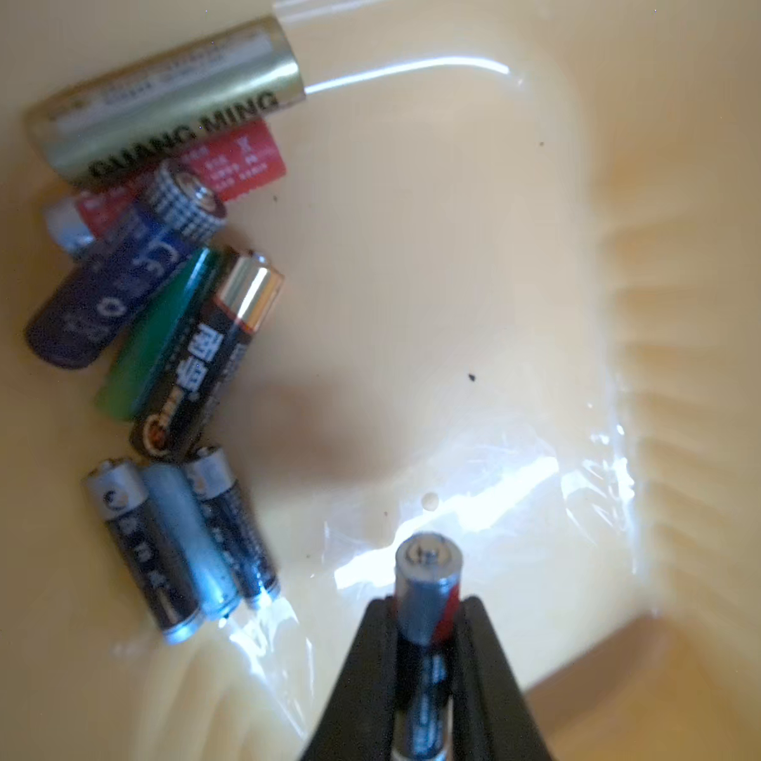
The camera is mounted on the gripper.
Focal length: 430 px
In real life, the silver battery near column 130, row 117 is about 49 mm long.
